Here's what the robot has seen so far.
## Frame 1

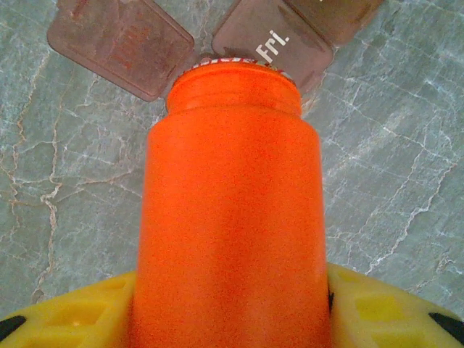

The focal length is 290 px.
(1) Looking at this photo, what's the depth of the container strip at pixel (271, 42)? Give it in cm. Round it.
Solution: I'd estimate 10 cm.
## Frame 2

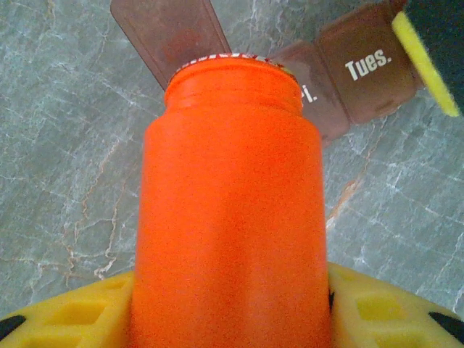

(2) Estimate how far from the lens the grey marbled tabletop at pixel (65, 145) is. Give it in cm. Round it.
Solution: Approximately 13 cm.
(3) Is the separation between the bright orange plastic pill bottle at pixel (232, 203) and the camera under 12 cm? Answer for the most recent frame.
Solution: Yes
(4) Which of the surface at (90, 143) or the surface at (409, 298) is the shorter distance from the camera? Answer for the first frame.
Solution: The surface at (409, 298) is closer to the camera.
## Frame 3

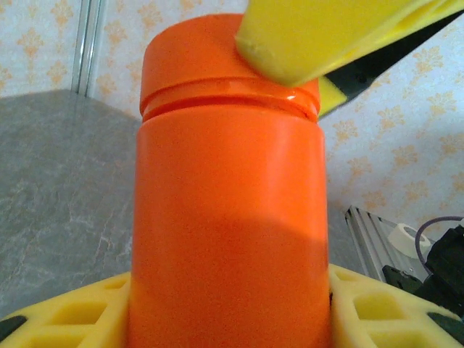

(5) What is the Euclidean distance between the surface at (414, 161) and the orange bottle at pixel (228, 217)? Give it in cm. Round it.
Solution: They're about 71 cm apart.
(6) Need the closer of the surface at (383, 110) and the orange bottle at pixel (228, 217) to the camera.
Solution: The orange bottle at pixel (228, 217) is closer to the camera.
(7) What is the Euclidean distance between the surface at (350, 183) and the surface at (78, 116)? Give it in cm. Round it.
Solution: Estimated: 62 cm.
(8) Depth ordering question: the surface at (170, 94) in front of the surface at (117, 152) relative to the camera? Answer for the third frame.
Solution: Yes
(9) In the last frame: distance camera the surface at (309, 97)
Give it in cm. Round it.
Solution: I'd estimate 7 cm.
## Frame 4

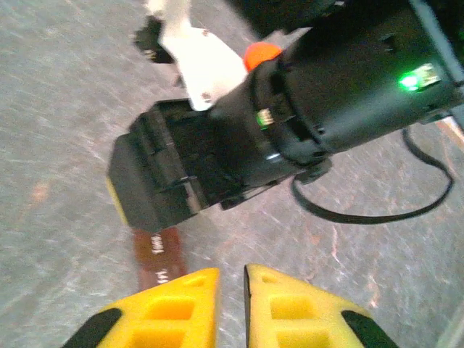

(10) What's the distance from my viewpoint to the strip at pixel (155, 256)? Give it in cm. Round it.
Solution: About 25 cm.
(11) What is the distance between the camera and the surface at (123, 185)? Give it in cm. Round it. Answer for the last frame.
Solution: I'd estimate 17 cm.
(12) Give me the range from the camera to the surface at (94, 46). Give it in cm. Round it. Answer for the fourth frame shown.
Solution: Roughly 35 cm.
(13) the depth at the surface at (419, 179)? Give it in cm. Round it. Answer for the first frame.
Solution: 14 cm from the camera.
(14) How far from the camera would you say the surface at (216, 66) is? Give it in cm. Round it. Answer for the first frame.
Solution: The depth is 7 cm.
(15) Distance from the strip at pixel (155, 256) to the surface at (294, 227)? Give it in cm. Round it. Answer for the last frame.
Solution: I'd say 16 cm.
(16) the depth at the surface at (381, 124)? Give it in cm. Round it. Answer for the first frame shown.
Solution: It's roughly 13 cm from the lens.
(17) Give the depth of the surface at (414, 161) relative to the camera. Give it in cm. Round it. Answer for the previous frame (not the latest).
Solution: Close to 63 cm.
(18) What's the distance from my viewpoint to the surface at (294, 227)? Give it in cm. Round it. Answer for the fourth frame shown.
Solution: That's 32 cm.
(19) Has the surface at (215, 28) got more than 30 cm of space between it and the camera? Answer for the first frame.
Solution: No
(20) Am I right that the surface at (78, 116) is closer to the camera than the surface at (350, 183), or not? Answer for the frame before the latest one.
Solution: Yes
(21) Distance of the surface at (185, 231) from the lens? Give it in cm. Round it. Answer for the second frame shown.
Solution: I'd estimate 6 cm.
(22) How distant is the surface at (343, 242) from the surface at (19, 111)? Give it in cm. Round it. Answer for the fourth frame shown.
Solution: About 38 cm.
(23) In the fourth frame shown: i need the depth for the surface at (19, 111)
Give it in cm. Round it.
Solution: About 29 cm.
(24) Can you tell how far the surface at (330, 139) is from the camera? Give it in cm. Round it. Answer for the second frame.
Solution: Around 11 cm.
